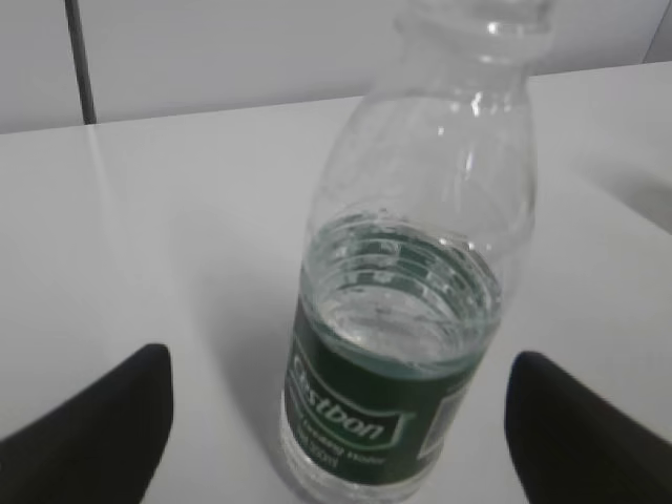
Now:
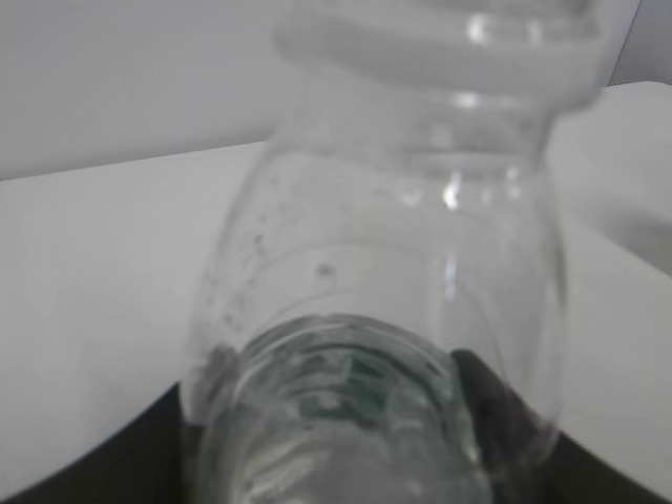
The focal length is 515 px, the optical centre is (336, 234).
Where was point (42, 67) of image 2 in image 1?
[138, 33]
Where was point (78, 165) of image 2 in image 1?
[160, 119]
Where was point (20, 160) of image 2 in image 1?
[116, 112]
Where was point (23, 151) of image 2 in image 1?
[119, 105]
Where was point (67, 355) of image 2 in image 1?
[174, 260]
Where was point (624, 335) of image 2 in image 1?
[619, 273]
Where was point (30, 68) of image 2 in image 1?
[128, 34]
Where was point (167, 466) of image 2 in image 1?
on the gripper
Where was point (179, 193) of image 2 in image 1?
[246, 145]
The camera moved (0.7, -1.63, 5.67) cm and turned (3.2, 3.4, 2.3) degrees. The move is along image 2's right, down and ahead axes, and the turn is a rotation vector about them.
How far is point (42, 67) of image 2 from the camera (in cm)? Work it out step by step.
In image 1: (138, 33)
Lens distortion: small
Corrected for the turn = (138, 33) rotated by (-3.2, -3.4, -2.3) degrees = (99, 70)
Shift in x = 99 - 42 = 57 px
Pixels from centre = 99 - 336 = -237 px
Depth = (focal length × move right - pixels from centre × move ahead) / shift = (515 × 0.7 - (-237) × 5.67) / 57 = (360.5 - (-1343.79)) / 57 = 1704.29 / 57 = 29.9 cm
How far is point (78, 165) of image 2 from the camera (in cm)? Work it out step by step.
In image 1: (160, 119)
Lens distortion: small
Corrected for the turn = (160, 119) rotated by (-3.2, -3.4, -2.3) degrees = (123, 154)
Shift in x = 123 - 78 = 45 px
Pixels from centre = 123 - 336 = -213 px
Depth = (focal length × move right - pixels from centre × move ahead) / shift = (515 × 0.7 - (-213) × 5.67) / 45 = (360.5 - (-1207.71)) / 45 = 1568.21 / 45 = 34.8 cm
